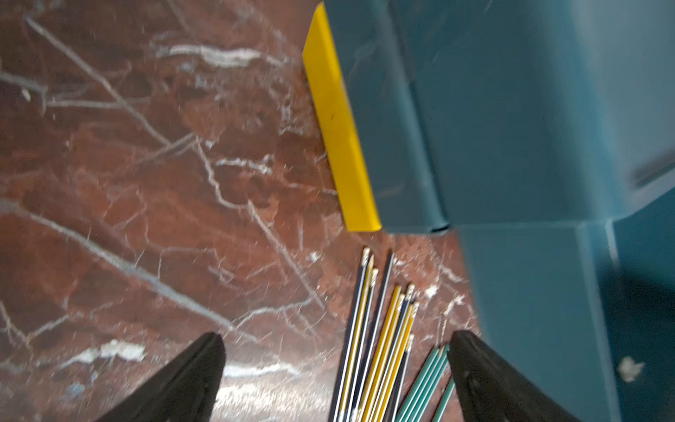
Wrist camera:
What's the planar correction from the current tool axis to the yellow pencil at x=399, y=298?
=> Right 81 mm, down 141 mm.
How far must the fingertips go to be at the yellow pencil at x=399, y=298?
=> Approximately 227 mm.
